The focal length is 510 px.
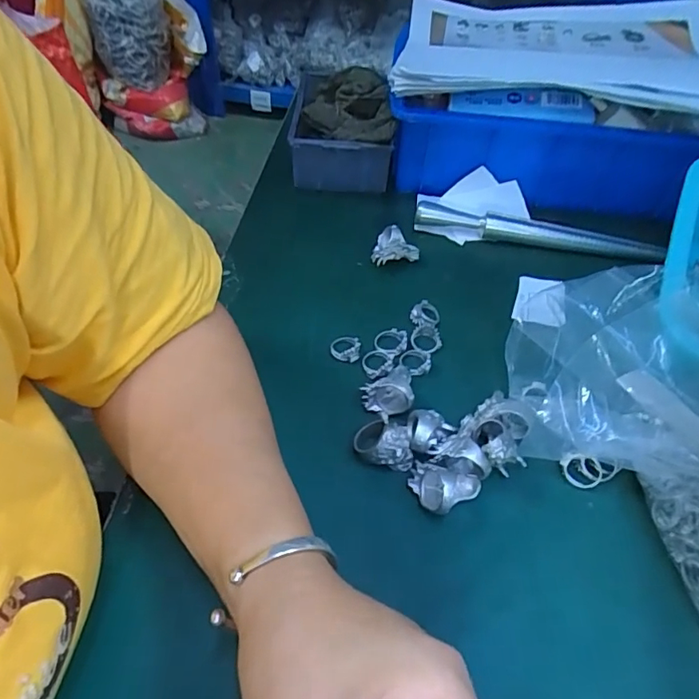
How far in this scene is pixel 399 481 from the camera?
1.001ft

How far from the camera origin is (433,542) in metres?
0.28

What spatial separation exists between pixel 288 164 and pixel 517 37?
255 mm

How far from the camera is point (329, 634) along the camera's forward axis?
170 mm

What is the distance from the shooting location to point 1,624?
0.18 metres

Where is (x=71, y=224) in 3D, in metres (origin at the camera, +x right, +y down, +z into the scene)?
(-0.101, -0.045, 0.184)

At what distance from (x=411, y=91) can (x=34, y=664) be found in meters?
0.43

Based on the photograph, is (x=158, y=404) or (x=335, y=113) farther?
(x=335, y=113)

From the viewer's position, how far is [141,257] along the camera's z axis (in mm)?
222

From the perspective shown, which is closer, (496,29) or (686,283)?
(686,283)

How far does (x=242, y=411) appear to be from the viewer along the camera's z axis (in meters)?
0.25

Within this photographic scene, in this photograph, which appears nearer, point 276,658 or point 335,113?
point 276,658

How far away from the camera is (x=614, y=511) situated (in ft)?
0.99

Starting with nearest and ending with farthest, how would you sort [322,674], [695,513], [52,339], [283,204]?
[322,674]
[52,339]
[695,513]
[283,204]

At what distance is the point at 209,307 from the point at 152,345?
0.04 meters

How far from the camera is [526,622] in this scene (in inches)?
10.31

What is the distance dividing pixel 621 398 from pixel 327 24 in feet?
7.73

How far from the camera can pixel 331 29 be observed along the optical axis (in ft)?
7.14

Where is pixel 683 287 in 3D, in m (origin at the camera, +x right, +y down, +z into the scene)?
(0.205, -0.038, 0.313)

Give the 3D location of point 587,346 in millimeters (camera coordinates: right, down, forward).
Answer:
(143, -2, 306)

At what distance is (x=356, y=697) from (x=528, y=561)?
160 mm

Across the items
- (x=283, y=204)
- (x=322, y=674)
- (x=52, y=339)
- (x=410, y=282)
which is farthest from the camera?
(x=283, y=204)

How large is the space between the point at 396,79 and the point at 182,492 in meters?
0.35
